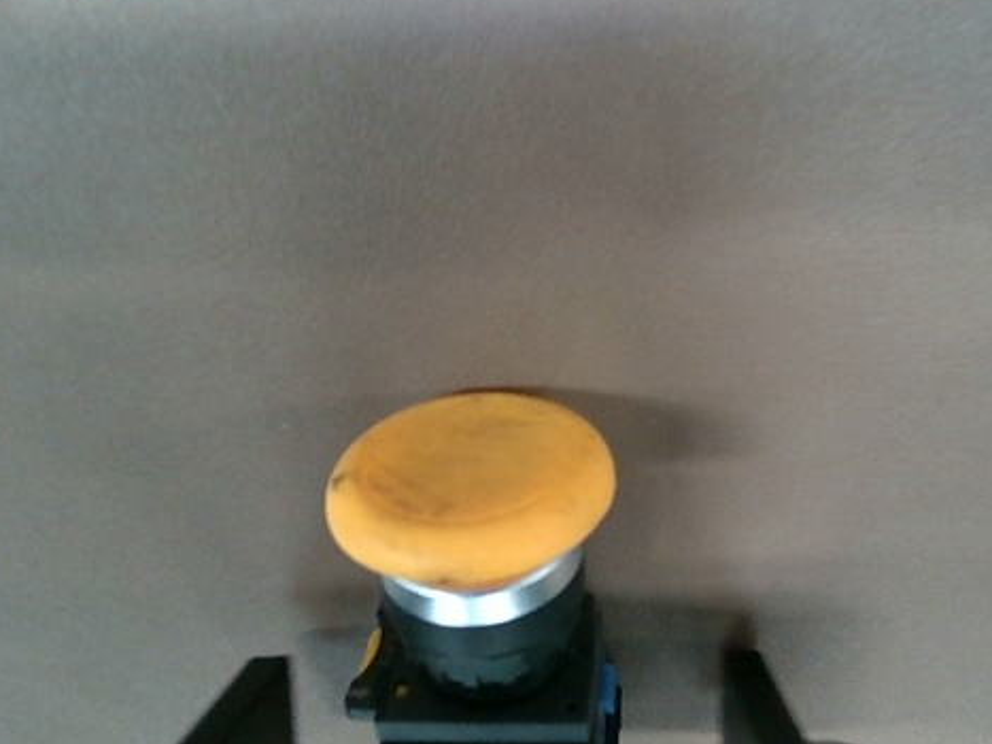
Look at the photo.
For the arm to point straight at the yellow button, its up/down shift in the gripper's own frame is 5.2 cm up.
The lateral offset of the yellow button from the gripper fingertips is 0.1 cm left.
